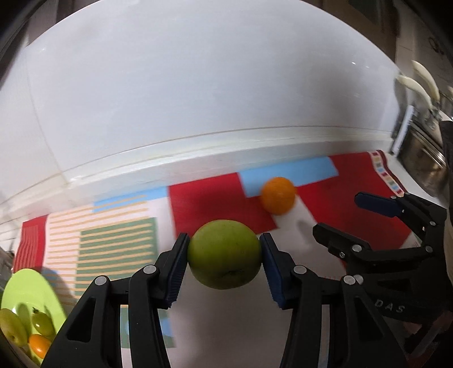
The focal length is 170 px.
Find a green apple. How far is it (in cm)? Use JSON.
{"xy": [224, 252], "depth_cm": 9.2}
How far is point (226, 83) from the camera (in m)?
0.16
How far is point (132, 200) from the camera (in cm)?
18.6
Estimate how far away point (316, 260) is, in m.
0.14
